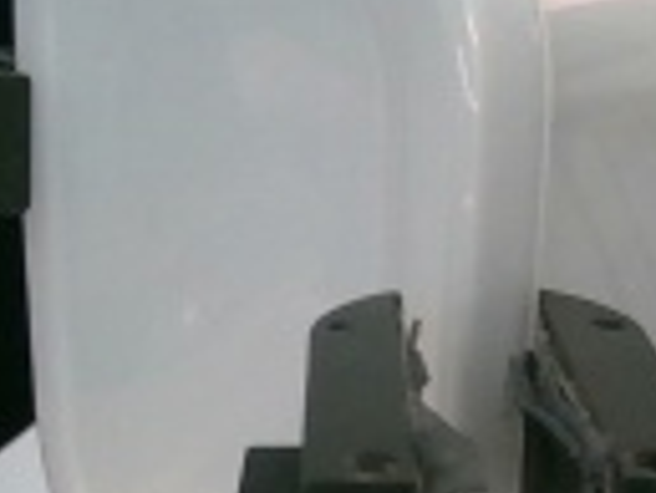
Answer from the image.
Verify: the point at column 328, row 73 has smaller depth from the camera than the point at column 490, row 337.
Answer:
No
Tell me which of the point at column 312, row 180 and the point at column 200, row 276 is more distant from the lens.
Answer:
point at column 200, row 276
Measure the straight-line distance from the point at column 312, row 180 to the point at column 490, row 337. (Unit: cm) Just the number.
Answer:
3.9
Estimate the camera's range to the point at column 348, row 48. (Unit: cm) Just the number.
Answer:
11.8
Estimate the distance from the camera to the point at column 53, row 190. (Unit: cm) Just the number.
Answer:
19.0
